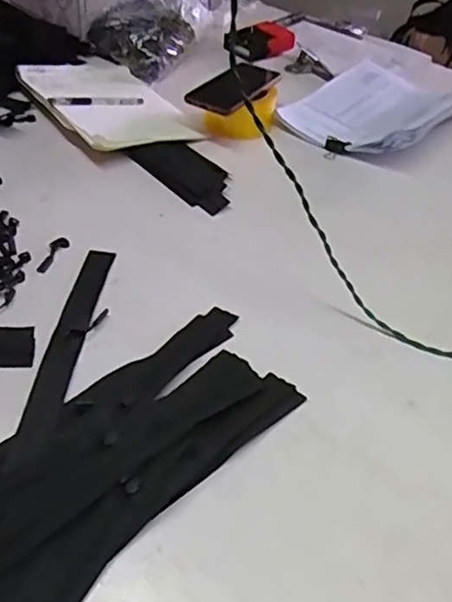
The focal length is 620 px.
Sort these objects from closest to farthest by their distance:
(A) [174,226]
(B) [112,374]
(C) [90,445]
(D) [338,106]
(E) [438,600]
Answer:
(E) [438,600] → (C) [90,445] → (B) [112,374] → (A) [174,226] → (D) [338,106]

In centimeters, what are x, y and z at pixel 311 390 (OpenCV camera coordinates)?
(7.6, 7.9, 56.0)

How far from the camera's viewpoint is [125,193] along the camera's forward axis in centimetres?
75.6

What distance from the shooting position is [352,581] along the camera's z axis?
0.440 meters

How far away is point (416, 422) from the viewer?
0.548m

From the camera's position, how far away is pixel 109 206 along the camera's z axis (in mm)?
732

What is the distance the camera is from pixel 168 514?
1.533 feet

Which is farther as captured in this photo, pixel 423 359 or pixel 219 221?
pixel 219 221

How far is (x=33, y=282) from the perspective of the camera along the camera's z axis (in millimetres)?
633

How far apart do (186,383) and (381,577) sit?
0.704 feet

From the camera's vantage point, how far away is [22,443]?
0.493 metres

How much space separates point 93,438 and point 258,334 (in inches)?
7.76

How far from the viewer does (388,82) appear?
3.397ft

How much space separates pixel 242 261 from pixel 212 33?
587mm

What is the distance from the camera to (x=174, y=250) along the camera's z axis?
0.689 m

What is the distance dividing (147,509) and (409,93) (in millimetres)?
834

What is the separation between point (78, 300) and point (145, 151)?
0.288 m

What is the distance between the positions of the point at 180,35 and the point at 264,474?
786 mm

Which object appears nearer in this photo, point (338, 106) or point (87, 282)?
point (87, 282)

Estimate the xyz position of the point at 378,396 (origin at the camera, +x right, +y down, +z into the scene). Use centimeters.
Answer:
(13.7, 8.5, 56.4)

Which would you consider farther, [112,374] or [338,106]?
[338,106]

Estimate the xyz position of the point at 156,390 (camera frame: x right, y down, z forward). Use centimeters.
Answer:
(-6.0, 7.7, 53.5)

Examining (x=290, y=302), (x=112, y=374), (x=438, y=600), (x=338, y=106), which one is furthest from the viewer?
(x=338, y=106)
